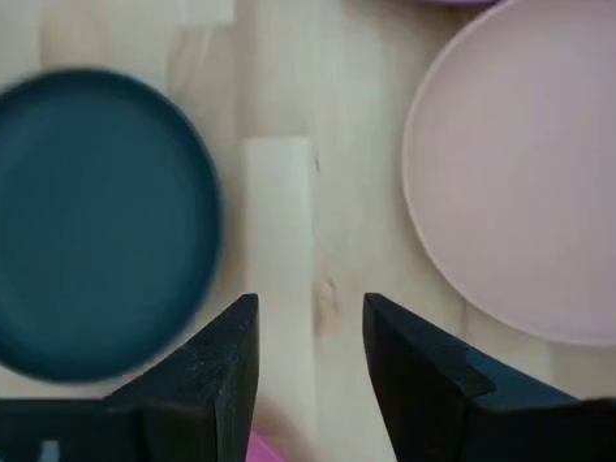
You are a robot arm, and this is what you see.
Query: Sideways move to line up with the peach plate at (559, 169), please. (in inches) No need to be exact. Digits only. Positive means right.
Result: 6
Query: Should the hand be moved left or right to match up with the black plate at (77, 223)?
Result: left
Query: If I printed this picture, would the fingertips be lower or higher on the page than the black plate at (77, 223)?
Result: lower
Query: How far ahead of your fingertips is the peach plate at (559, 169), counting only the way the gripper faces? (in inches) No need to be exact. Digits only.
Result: 6
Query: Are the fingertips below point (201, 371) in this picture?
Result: no
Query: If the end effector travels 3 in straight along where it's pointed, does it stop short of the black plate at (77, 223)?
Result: yes
